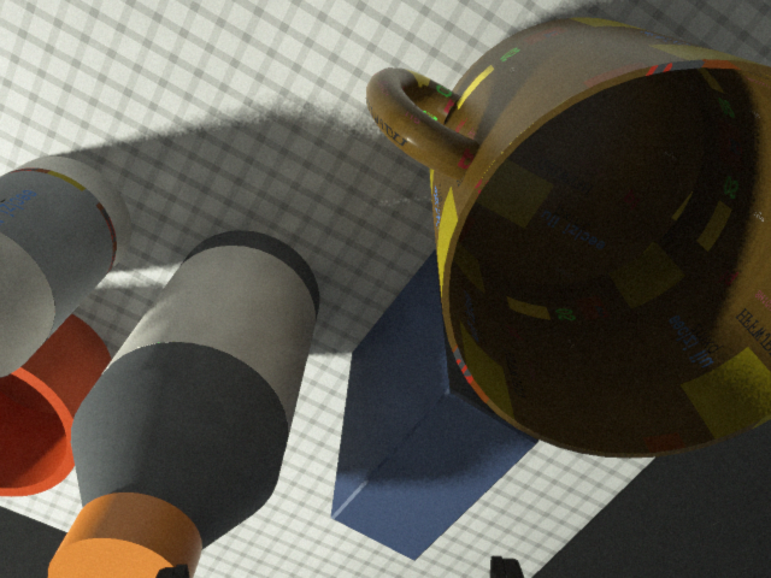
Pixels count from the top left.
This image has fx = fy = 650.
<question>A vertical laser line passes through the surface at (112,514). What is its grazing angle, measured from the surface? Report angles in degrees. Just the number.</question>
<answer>0</answer>
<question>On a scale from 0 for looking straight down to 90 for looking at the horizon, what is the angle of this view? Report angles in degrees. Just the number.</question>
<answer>27</answer>
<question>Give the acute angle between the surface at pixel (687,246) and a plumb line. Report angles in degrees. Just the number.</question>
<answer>0</answer>
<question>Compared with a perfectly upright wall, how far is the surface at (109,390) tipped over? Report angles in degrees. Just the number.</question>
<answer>30</answer>
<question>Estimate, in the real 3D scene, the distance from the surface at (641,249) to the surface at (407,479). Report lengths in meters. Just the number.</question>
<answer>0.13</answer>
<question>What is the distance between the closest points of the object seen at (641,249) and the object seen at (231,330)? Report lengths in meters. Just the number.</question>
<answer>0.05</answer>
